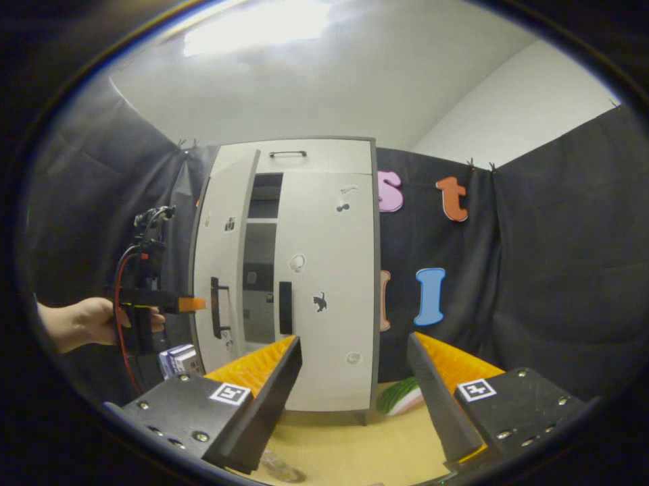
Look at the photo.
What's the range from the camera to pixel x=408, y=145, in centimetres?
around 246.3cm
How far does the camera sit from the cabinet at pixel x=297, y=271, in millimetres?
around 536mm
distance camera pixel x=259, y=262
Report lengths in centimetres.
around 83.0cm
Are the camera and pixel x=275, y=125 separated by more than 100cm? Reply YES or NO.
YES
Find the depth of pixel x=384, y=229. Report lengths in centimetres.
around 92.9cm
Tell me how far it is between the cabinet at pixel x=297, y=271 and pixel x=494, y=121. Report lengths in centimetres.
around 188.6cm
